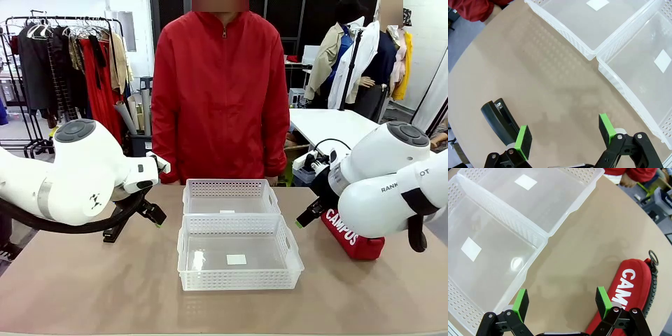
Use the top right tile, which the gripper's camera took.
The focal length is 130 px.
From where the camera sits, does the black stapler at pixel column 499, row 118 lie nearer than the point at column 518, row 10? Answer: Yes.
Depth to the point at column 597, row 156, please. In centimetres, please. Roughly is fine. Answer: Approximately 22 centimetres.
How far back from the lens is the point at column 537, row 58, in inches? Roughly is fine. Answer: Approximately 10 inches.
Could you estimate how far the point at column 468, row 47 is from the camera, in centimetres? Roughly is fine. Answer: Approximately 30 centimetres.
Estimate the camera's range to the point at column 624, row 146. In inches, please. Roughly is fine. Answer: Approximately 3 inches.
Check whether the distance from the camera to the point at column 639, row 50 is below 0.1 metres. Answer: No.
